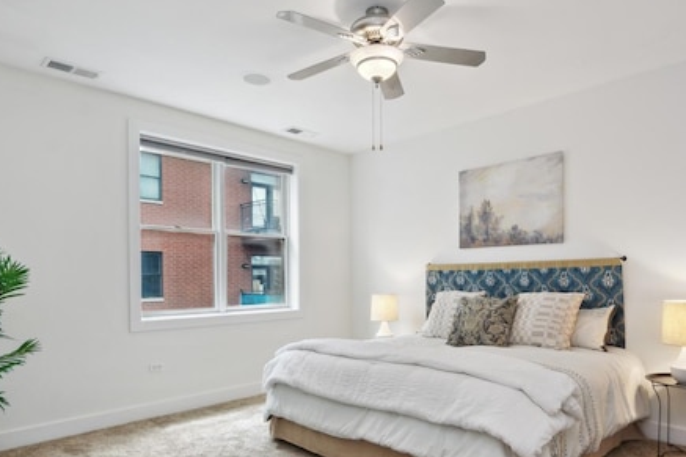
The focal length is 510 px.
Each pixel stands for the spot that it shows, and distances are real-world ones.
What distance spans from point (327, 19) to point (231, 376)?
10.8 feet

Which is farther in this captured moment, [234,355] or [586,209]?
[234,355]

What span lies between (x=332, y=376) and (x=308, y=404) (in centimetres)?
30

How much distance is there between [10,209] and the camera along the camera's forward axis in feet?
11.7

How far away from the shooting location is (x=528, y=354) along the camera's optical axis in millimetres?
3315

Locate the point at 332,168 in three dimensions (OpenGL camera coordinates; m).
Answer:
(-0.12, 0.68, -5.89)

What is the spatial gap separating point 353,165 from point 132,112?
8.49 ft

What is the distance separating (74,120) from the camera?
155 inches

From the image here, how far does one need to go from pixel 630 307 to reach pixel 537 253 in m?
0.83

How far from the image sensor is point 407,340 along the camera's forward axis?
4.09 m

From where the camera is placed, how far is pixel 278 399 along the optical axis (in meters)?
3.49

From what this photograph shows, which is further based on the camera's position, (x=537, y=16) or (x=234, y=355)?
(x=234, y=355)

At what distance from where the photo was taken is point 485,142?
471cm

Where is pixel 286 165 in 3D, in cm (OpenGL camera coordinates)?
(-60, 67, -549)

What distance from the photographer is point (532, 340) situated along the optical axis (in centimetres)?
364

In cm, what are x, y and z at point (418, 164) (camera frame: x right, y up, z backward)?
(78, 66, -530)

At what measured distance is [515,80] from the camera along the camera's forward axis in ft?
12.5

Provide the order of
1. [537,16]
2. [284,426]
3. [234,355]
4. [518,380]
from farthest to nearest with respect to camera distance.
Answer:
[234,355]
[284,426]
[537,16]
[518,380]

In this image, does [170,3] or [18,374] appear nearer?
[170,3]

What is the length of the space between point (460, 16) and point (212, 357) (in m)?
3.48

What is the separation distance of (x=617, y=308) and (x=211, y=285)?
3500 millimetres

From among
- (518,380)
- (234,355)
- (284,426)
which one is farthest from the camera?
(234,355)

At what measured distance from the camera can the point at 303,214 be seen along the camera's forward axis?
5.56m
